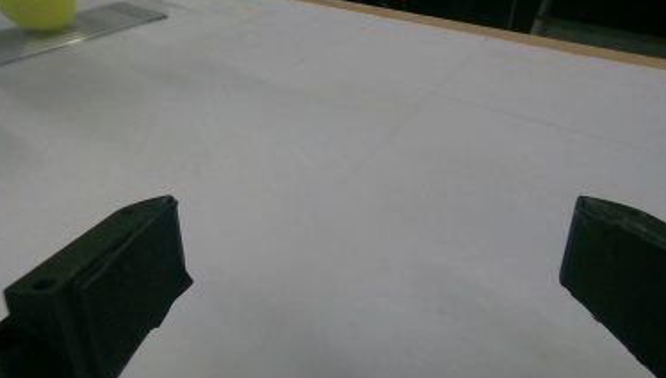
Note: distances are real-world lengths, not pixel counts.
dist the point at 577,102 to the point at 584,246? Tell me briefly.
=> Best guess: 24.7 centimetres.
The point at 47,59 from the point at 100,131, distance? Tell me briefly.
=> approx 15.2 centimetres
Depth comparison between the point at 100,131 and the point at 84,18: which is farther? Tell me briefly.
=> That's the point at 84,18.
